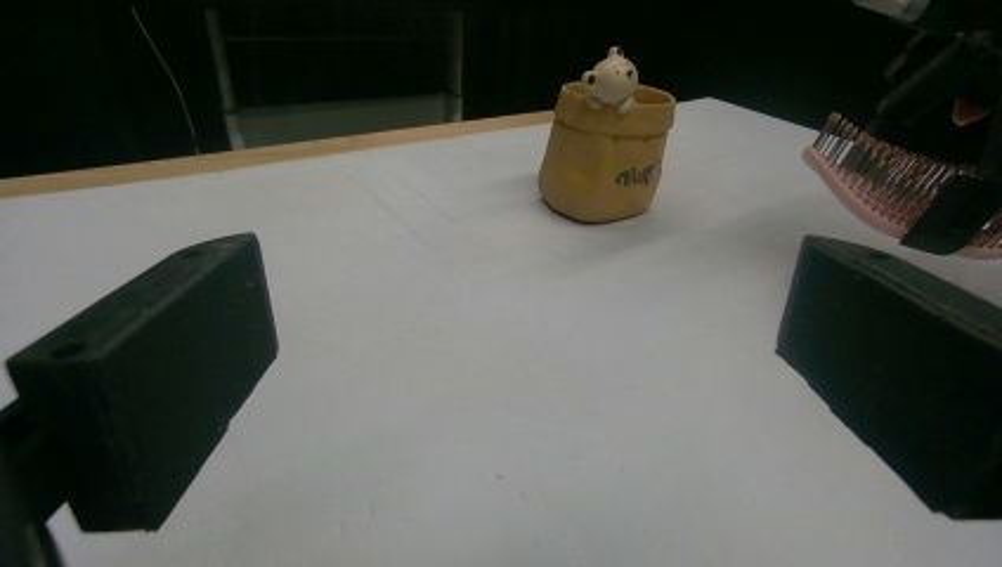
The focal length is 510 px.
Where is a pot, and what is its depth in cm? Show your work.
Pixel: (606, 150)
Opposite edges: (588, 224), (615, 106)
Size in the image = sqrt((615 - 588)^2 + (224 - 106)^2) = 121 px
Physical size: about 7.5 cm
Depth = focal length * physical size / size in the image = 510 * 7.5 / 121 = 31.6 cm
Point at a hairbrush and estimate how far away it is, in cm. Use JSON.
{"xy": [899, 178], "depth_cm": 26.7}
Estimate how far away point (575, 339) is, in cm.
24.1
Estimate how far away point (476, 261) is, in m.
0.29
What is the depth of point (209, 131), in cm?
148.5
